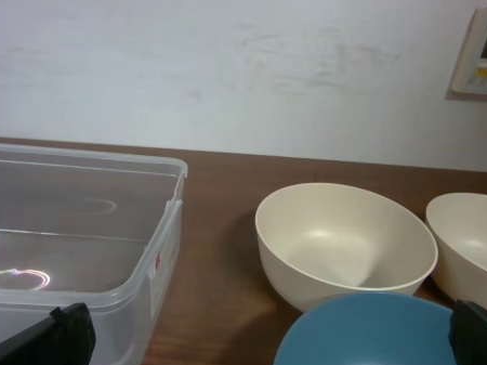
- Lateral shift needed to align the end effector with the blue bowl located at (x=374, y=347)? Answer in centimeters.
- Taken left-right from the claw, the blue bowl located at (x=374, y=347) is located 8.4 cm right.
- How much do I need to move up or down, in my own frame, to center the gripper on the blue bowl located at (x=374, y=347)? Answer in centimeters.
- On the wrist cam picture, the blue bowl located at (x=374, y=347) is away from where the fingers aim, vertically, by 14.5 cm down.
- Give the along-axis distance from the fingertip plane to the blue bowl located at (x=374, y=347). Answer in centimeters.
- To be level with the blue bowl located at (x=374, y=347), the gripper must still advance 12.2 cm.
